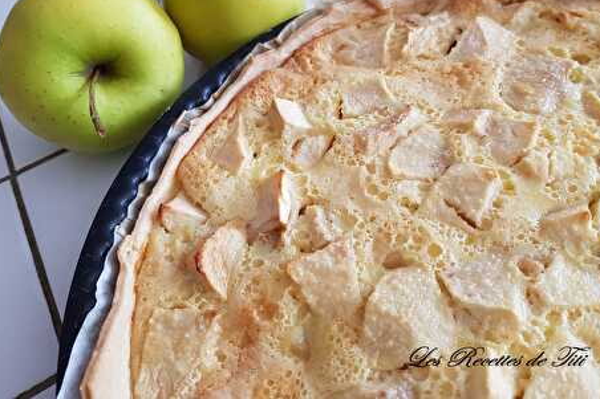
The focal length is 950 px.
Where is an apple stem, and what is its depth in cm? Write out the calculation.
Position in the image: (93, 104)
Endpoints: (93, 69), (101, 137)
Size in the image = √((101 − 93)² + (137 − 69)²) = 68 px
True size ≈ 3.0 cm
Depth = focal length × true size / size in the image = 950 × 3.0 / 68 = 41.9 cm
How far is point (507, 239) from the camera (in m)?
0.369
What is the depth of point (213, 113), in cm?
41.7
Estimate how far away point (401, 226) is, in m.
0.378
